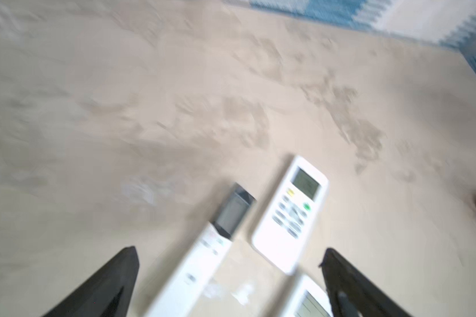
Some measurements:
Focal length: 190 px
- The white remote located at column 284, row 229 width?
- 60 mm
- How long is the white remote located at column 284, row 229 physically?
- 129 mm
